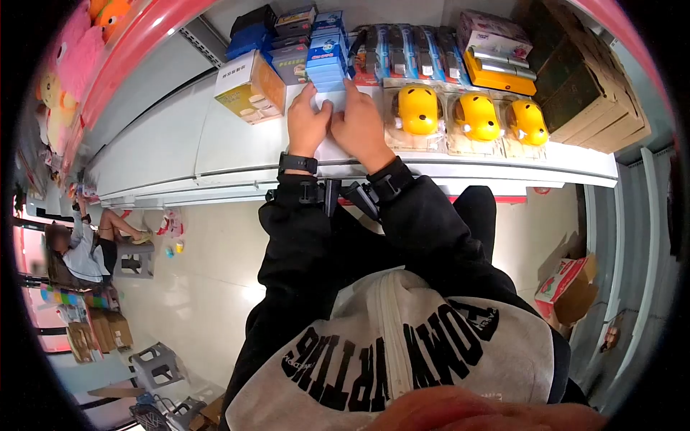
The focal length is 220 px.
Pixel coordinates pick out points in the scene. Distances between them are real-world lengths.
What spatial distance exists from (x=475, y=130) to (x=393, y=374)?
35.1 centimetres

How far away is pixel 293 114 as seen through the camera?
1.138 ft

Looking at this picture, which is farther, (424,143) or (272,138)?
(272,138)

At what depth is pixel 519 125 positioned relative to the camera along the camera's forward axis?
294 millimetres

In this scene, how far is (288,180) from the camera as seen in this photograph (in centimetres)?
34.7

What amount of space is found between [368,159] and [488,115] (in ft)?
0.713

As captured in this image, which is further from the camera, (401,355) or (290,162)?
(290,162)

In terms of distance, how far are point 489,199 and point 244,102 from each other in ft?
2.390

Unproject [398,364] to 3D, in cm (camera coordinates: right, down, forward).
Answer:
(4.6, 14.7, 16.3)

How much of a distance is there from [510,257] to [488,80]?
3.074 feet

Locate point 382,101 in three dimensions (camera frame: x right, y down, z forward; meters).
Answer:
(0.062, -0.199, 0.382)

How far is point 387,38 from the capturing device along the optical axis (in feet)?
1.309

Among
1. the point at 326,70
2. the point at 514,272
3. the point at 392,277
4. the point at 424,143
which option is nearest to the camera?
the point at 392,277

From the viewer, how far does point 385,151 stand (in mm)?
333

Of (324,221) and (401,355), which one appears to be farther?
(324,221)

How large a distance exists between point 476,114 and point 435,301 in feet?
0.955

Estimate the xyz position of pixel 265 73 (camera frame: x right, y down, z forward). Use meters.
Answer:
(-0.152, -0.240, 0.324)

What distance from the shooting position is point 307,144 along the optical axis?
0.345m

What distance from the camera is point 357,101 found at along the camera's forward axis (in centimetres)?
32.5

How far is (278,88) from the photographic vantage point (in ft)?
1.260

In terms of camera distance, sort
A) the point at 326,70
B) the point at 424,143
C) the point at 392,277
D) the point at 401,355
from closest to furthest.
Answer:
the point at 401,355, the point at 392,277, the point at 326,70, the point at 424,143

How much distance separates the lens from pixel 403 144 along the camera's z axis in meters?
0.366

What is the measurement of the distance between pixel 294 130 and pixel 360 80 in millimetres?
174
